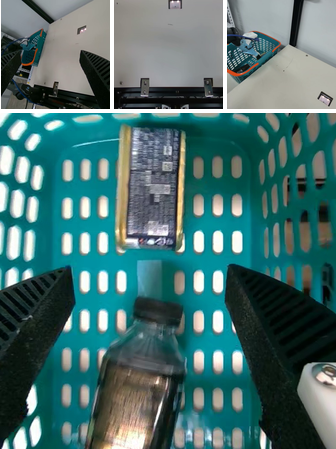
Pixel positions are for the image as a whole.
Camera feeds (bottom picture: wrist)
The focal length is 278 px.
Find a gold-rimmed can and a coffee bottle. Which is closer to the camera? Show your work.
Gold-rimmed can: at (152, 186), depth ≈ 21.9 cm
Coffee bottle: at (139, 384), depth ≈ 19.4 cm
Comparison: 19.4 < 21.9
Answer: coffee bottle
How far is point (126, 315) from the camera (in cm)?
26.3
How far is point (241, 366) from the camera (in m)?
0.26
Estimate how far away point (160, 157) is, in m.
0.22
